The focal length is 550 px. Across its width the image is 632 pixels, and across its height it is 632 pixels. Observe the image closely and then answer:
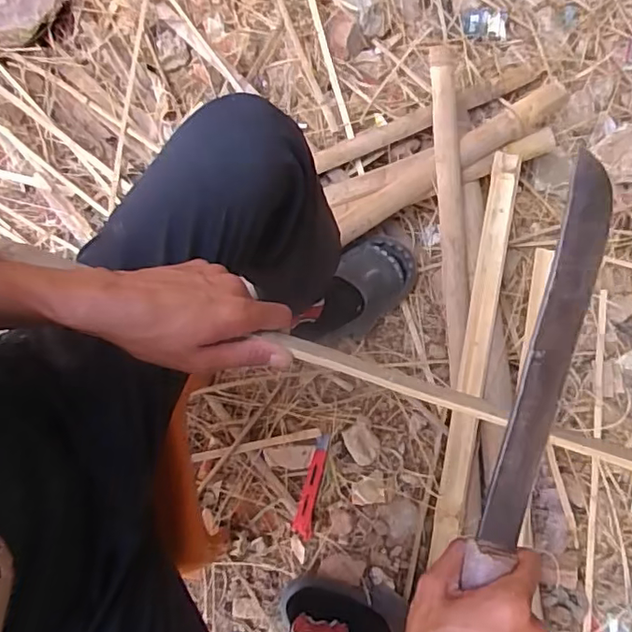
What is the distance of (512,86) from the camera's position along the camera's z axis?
102.0cm

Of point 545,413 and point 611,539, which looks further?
point 611,539

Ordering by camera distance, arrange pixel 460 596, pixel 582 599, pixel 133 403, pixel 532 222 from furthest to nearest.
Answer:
pixel 532 222, pixel 582 599, pixel 133 403, pixel 460 596

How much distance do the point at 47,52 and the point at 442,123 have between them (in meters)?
0.731

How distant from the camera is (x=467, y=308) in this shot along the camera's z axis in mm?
886

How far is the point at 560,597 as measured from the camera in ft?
2.840

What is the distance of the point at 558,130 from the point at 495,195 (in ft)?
0.861

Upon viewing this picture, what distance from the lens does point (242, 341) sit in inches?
16.28

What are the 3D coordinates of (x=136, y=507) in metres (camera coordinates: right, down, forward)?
(-0.175, 0.187, 0.535)

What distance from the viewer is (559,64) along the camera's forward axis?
3.401ft

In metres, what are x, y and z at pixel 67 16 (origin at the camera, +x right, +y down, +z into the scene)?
(-0.460, -0.556, 1.015)

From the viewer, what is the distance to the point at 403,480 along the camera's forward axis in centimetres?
90.3

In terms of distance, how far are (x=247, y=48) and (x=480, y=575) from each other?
0.956 meters

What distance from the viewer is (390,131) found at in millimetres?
979

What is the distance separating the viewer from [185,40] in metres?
1.016

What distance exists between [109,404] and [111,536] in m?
0.127

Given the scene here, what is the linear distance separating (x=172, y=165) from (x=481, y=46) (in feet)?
2.646

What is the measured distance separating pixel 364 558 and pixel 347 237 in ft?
1.701

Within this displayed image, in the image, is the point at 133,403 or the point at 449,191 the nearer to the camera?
the point at 133,403

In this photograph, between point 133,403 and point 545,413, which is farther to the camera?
point 133,403

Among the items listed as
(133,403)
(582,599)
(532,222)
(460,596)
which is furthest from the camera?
(532,222)

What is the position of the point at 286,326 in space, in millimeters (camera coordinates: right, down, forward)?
(-24, 9, 442)

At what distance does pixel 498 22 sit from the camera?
104.5cm
